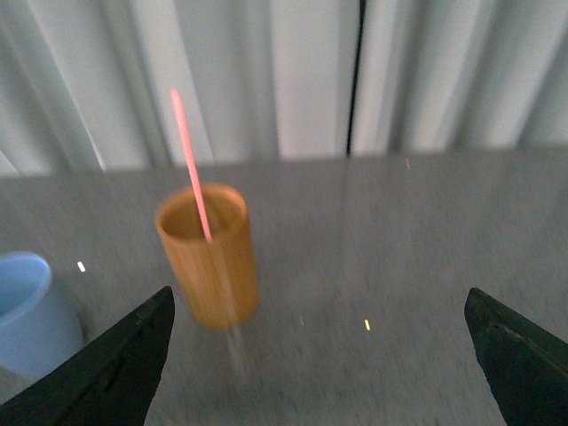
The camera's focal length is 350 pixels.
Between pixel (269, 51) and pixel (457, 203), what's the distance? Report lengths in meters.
Approx. 0.360 m.

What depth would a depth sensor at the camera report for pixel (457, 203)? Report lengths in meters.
Approx. 0.518 m.

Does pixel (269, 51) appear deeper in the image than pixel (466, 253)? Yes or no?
Yes.

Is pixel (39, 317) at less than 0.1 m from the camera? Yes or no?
No.

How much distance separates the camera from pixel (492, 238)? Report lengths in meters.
Approx. 0.461 m.

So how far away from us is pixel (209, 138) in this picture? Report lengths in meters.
Approx. 0.585 m.

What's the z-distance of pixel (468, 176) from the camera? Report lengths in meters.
Approx. 0.570 m.

